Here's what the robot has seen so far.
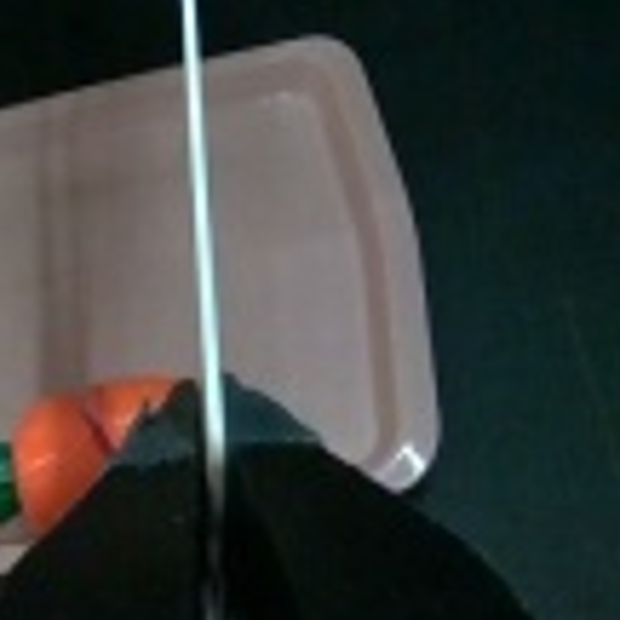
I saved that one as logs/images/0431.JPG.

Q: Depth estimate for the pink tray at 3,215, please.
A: 14.2 inches
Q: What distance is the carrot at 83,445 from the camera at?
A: 11.1 inches
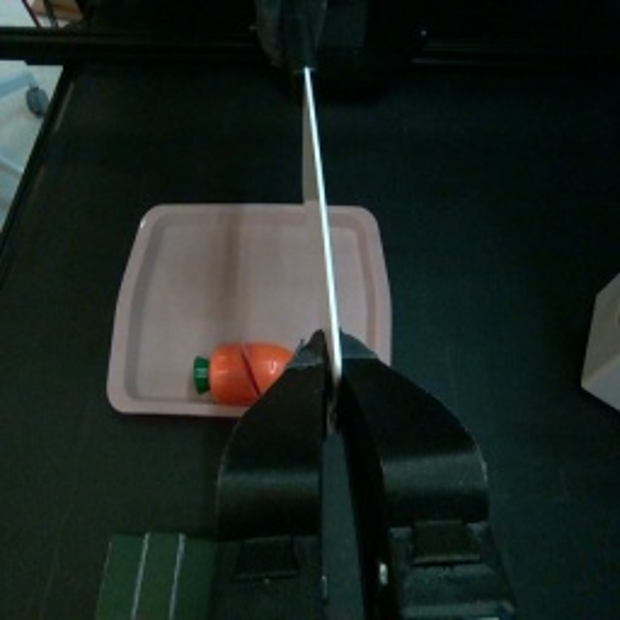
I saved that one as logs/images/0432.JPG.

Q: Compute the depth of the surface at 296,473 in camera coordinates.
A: 2.8 inches
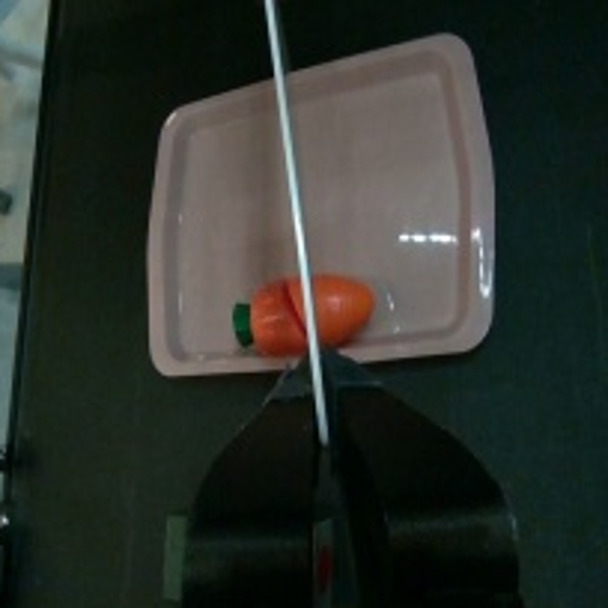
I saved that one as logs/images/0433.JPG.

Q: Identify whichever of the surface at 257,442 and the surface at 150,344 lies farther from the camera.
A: the surface at 150,344
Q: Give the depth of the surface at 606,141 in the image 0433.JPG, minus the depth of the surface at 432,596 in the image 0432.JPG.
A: 8.1 inches
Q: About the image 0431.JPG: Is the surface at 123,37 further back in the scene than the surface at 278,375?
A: yes
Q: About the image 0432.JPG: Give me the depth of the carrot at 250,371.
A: 11.1 inches
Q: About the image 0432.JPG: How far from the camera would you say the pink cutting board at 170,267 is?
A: 13.9 inches
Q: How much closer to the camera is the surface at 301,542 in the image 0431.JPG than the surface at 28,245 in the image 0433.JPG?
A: 12.2 inches
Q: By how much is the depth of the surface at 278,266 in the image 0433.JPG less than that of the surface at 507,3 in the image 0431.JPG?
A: 3.4 inches
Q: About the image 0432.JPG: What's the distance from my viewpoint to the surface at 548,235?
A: 14.6 inches
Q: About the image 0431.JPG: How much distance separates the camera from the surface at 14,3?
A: 16.7 inches
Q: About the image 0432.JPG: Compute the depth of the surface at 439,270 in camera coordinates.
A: 13.9 inches
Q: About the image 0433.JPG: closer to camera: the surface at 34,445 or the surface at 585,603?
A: the surface at 585,603
